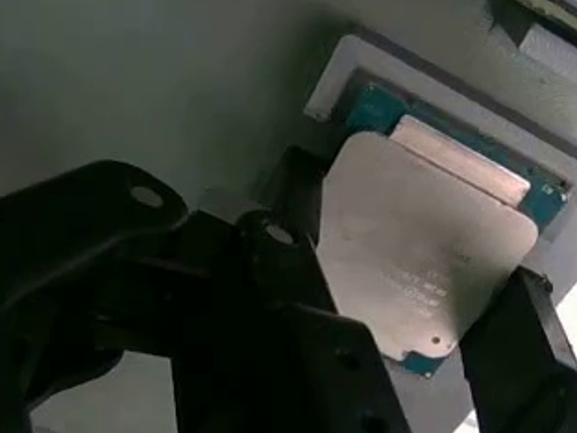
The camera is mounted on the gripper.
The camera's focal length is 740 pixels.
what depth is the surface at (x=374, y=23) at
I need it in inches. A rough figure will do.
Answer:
roughly 6 in
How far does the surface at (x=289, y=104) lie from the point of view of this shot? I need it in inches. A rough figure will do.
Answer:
roughly 6 in
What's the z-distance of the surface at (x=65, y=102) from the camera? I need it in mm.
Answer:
roughly 162 mm
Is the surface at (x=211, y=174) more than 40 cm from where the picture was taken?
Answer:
no
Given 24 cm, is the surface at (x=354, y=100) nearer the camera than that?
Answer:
yes
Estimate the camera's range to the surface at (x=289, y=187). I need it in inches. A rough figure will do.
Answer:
roughly 5 in
